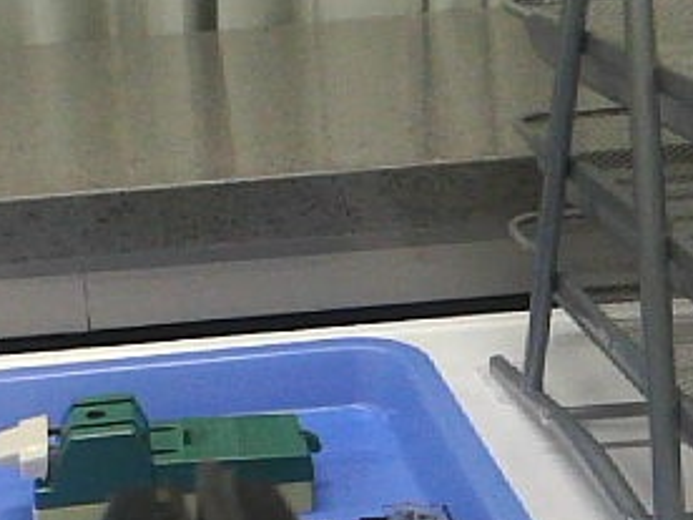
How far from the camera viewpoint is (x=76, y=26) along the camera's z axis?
123.0cm

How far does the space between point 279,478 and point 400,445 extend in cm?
8.2

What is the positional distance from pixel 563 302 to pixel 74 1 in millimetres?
780

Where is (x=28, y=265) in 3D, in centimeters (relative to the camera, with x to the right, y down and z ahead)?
(-18.6, 0.3, 70.9)

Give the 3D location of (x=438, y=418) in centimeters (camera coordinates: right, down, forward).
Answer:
(4.0, 7.1, 55.8)

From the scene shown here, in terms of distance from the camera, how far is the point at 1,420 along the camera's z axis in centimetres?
60.5

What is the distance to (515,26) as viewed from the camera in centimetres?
116.2

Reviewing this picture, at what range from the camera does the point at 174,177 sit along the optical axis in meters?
0.721

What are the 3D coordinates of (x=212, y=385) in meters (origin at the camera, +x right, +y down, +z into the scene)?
(-0.068, 0.064, 0.622)

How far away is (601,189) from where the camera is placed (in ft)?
1.717

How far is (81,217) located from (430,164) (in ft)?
0.671

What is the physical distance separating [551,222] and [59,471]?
0.246m

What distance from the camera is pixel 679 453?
456mm

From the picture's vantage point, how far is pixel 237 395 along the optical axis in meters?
0.625

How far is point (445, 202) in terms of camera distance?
2.408 ft

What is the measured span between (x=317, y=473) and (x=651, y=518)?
15.1cm

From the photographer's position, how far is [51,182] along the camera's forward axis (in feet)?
2.362
